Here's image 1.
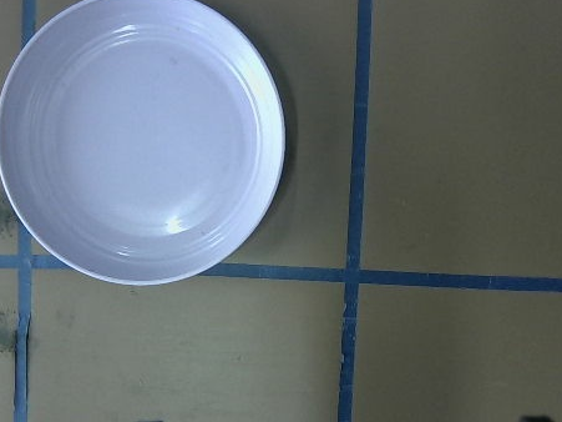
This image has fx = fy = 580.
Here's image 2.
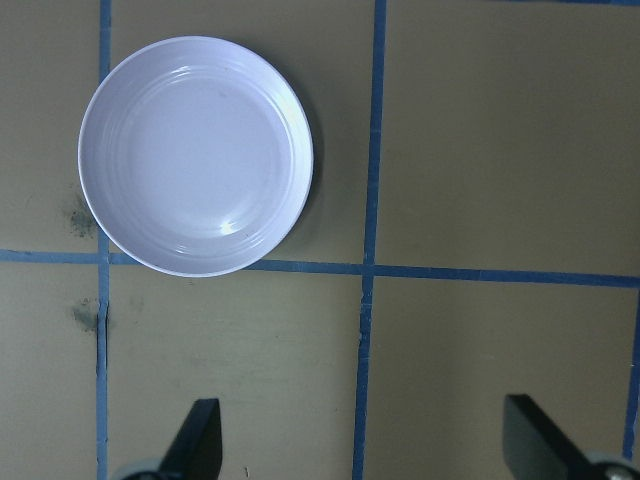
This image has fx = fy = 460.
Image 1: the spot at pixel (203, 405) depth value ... 0.425 meters
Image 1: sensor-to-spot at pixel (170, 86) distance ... 0.416 meters
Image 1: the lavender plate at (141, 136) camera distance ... 0.419 meters
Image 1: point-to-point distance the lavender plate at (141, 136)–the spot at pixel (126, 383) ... 0.182 meters
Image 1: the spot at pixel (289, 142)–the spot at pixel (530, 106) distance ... 0.172 meters
